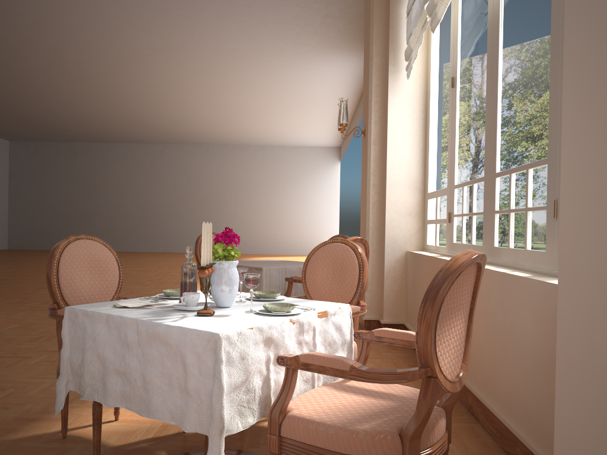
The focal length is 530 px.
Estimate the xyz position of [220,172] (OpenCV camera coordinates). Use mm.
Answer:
(-3065, -2275, 19346)

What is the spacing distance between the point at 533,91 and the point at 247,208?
17148mm

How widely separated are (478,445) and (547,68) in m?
1.74

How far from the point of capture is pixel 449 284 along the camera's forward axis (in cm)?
138

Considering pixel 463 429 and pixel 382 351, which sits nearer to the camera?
pixel 463 429

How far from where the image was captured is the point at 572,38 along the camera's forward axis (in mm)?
1102

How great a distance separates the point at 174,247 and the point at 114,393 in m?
18.1

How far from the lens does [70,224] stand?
1941 centimetres

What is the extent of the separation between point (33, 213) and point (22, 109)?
6472 mm

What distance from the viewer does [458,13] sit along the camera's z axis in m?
3.77

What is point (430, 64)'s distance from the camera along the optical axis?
4608mm

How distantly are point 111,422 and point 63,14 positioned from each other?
22.6ft

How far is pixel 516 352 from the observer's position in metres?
2.24

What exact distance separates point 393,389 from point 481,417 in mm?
1113

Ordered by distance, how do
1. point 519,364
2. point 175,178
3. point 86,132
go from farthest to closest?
point 175,178 > point 86,132 > point 519,364

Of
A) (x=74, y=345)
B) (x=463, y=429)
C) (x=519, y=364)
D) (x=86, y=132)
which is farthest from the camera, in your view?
(x=86, y=132)

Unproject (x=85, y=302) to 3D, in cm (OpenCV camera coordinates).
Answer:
(-104, 33, 250)

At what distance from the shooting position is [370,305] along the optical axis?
493 centimetres

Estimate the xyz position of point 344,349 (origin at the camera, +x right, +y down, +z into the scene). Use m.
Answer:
(0.16, 0.46, 2.09)

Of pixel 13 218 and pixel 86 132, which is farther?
pixel 13 218

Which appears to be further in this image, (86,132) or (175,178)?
(175,178)

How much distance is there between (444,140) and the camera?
4112mm

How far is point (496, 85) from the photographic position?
297cm
